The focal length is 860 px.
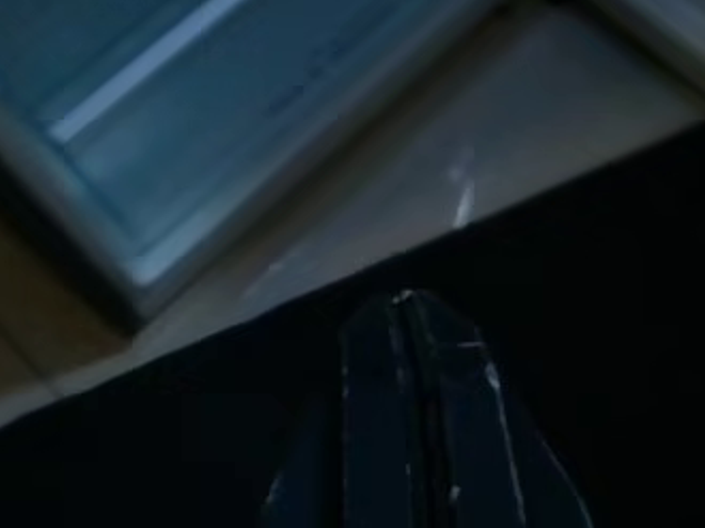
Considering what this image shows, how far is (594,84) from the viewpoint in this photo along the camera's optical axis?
0.77 metres

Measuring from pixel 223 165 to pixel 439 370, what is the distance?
1.881 feet

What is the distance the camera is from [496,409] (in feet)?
0.27

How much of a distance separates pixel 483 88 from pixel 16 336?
0.46 m

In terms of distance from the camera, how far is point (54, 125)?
0.45 meters

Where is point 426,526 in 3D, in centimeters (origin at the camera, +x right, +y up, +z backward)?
(0.6, -2.1, -7.1)

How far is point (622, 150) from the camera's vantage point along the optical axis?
746 millimetres

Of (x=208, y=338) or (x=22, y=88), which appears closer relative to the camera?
(x=22, y=88)

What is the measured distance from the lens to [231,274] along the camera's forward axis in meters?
0.72

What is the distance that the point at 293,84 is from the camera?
2.071 ft

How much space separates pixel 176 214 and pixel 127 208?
0.05 m

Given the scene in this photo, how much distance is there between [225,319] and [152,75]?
285mm

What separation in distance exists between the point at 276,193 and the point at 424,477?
63.8cm

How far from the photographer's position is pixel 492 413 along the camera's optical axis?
8.0cm

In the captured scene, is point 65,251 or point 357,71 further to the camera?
point 357,71

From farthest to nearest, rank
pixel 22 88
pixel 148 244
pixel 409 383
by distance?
pixel 148 244, pixel 22 88, pixel 409 383

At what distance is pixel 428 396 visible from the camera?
8.2 cm

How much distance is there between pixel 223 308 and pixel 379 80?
22.7 cm

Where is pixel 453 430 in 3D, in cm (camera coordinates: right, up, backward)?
(0.9, -1.5, -7.8)

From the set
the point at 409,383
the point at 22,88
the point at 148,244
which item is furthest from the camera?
the point at 148,244

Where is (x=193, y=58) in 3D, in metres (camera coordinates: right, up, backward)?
(-0.092, 0.118, -0.488)

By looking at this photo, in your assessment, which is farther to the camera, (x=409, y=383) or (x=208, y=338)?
(x=208, y=338)

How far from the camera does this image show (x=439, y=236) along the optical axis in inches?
28.61
